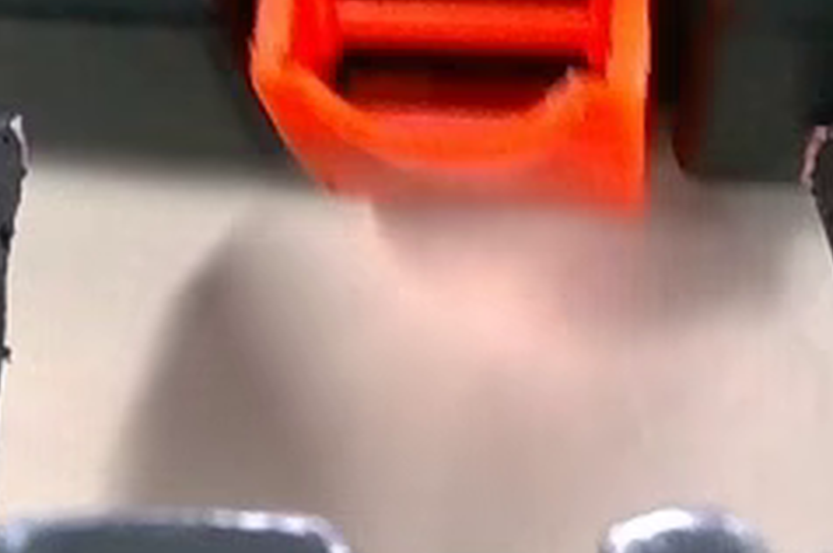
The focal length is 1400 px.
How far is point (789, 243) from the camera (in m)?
0.12
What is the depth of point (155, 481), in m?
0.12
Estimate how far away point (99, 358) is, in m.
0.13
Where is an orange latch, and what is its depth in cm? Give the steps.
Position in the image: (470, 75)
Endpoints: (253, 36), (649, 36)
Size in the image = 649 - 253 = 396 px
Real size ≈ 2.8 cm
Distance from the camera = focal length · real size / size in the image = 1400 · 2.8 / 396 = 9.9 cm
